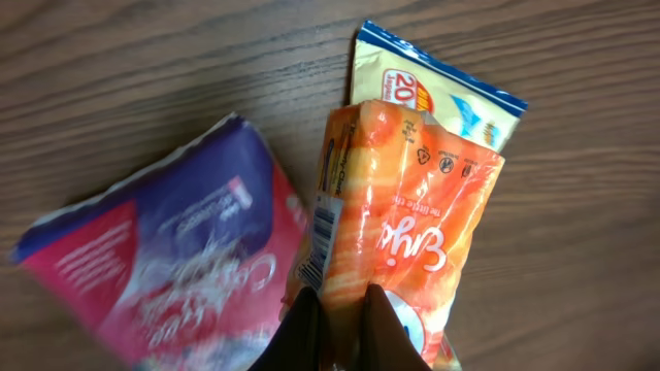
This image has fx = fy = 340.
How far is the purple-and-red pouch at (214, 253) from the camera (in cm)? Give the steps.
Physical size ≈ 12.5 cm
Edge pixels: (85, 325), (300, 207)
Size in pixels = √((300 − 85)² + (325 − 207)²) = 245 px
Depth = focal length × physical size ÷ size in pixels = 340 × 12.5 ÷ 245 = 17.3 cm
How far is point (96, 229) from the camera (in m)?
0.162
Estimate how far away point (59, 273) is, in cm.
16.2
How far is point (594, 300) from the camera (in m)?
0.329
